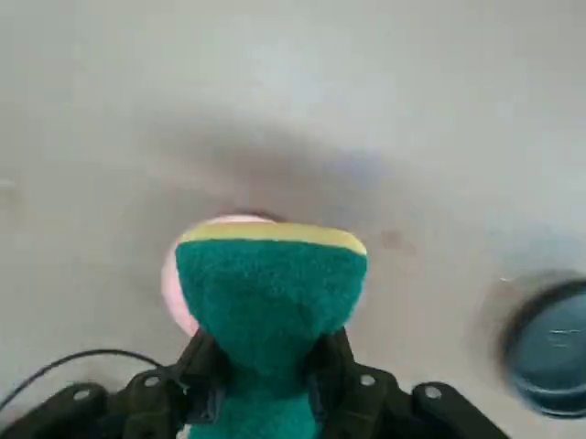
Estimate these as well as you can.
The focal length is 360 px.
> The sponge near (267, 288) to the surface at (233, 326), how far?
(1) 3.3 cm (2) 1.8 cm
2
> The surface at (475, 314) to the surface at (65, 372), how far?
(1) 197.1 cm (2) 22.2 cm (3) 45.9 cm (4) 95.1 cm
3
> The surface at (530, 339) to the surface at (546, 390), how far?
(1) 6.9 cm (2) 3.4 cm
1
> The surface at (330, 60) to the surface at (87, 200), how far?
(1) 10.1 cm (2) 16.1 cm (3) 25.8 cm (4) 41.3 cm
3
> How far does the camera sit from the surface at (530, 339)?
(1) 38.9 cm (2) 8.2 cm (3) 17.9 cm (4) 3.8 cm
1
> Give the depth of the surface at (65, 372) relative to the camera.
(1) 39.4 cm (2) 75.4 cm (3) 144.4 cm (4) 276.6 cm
1
